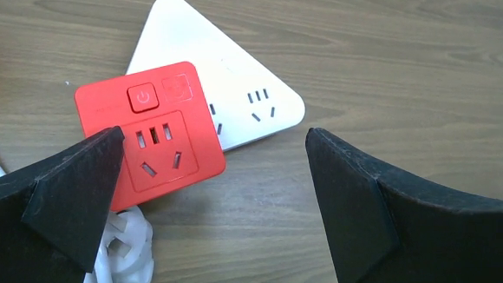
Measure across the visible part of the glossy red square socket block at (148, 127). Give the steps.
Real size ≈ 5.7 cm
Edge pixels: (131, 75), (170, 192)
Apparent size = √((170 - 131)² + (192 - 75)²) = 123 px
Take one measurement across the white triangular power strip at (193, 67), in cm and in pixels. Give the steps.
Real size ≈ 11.6 cm
Edge pixels: (144, 28), (275, 132)
Apparent size = √((275 - 144)² + (132 - 28)²) = 167 px
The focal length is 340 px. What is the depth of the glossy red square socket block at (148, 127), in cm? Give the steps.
Distance from the camera = focal length × real size / apparent size = 340 × 5.7 / 123 = 15.8 cm
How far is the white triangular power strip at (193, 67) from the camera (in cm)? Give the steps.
Distance from the camera = focal length × real size / apparent size = 340 × 11.6 / 167 = 23.6 cm
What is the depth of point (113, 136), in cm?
14.2
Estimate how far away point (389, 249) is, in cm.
7.8
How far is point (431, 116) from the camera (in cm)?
32.6
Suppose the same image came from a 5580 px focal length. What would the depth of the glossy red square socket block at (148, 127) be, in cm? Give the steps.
Distance from the camera = focal length × real size / apparent size = 5580 × 5.7 / 123 = 258.6 cm
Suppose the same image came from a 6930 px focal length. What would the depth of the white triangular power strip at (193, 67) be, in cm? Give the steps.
Distance from the camera = focal length × real size / apparent size = 6930 × 11.6 / 167 = 481.4 cm
